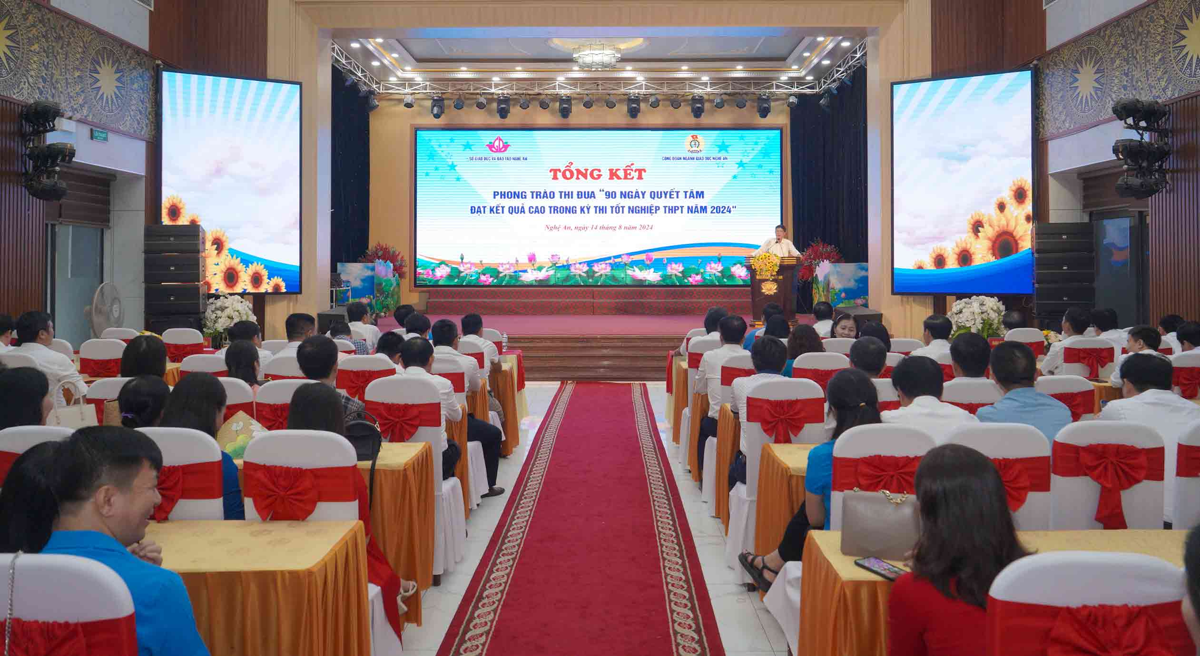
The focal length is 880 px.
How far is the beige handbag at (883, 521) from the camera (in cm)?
212.7
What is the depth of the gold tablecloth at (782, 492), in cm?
317.8
